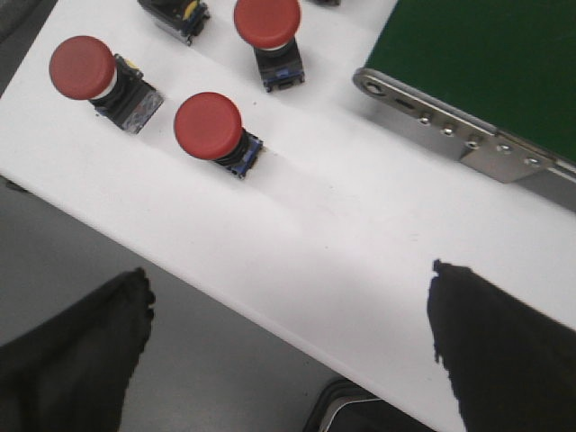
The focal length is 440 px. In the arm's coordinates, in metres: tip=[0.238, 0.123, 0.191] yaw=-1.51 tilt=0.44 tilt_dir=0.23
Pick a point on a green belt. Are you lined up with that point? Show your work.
Green belt: pixel (485, 62)
Going straight down, the gripper lands at: (301, 268)
Error right in the image ≈ 0.096 m
Error up in the image ≈ 0.118 m
Image right, in the arm's axes = (cos(yaw), sin(yaw)) = (cos(-1.51), sin(-1.51)) = (0.061, -0.998)
Image up, in the arm's axes = (-sin(yaw), cos(yaw)) = (0.998, 0.061)
Move = error right · image right + error up · image up = 0.096 · (0.061, -0.998) + 0.118 · (0.998, 0.061) = (0.124, -0.089) m
Target = tip + move = (0.238, 0.123) + (0.124, -0.089) = (0.362, 0.034) m
Distance to move = √(0.124² + (-0.089)²) = 0.153 m
Lined up (within 0.02 m)? 0.153 ≥ 0.02, so no
